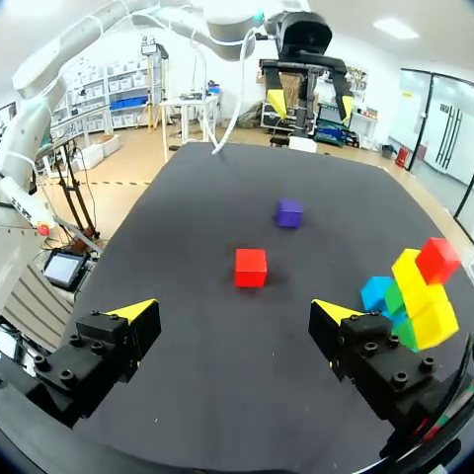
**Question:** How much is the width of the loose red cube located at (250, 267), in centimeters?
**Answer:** About 3.2 cm

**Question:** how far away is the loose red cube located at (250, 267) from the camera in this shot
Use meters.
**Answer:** About 0.205 m

